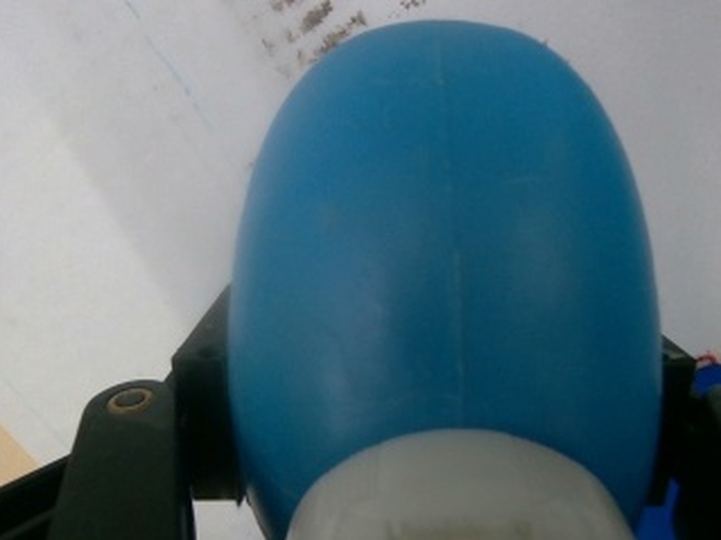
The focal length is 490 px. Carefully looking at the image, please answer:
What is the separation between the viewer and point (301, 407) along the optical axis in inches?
2.56

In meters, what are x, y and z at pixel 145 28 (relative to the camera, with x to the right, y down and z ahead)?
(-0.085, -0.096, 0.193)

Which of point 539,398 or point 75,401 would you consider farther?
point 75,401

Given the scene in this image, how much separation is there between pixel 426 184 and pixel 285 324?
0.027 metres

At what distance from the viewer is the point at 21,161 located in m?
0.218

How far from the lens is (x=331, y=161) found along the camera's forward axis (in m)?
0.070

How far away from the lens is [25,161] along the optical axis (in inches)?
8.59

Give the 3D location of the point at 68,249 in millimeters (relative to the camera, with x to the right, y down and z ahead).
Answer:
(-140, -10, 234)

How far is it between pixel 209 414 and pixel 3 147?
209 mm

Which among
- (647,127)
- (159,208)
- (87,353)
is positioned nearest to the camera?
(647,127)

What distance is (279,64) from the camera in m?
0.195

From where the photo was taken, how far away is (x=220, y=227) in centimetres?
22.3

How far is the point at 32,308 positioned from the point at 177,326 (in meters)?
0.076

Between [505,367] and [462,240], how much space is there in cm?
1.7

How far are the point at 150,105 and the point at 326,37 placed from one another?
0.260ft

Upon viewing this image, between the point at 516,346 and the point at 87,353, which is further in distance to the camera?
the point at 87,353

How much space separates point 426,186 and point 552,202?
0.018 m

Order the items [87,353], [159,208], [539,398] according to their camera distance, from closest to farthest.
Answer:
[539,398], [159,208], [87,353]

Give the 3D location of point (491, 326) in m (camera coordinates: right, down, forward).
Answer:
(0.017, 0.007, 0.063)

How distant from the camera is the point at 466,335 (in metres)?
0.063

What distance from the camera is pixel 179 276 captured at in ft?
0.768

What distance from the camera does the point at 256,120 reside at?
0.204 metres

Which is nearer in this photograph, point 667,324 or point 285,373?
point 285,373
